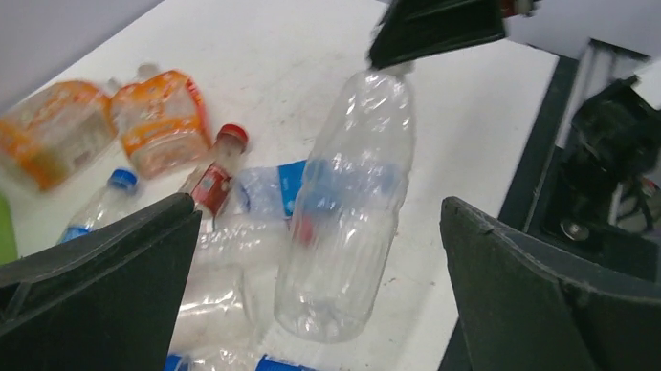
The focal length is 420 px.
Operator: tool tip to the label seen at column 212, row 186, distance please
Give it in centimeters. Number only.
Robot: 34.6
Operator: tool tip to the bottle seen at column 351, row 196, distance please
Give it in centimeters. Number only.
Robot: 11.0
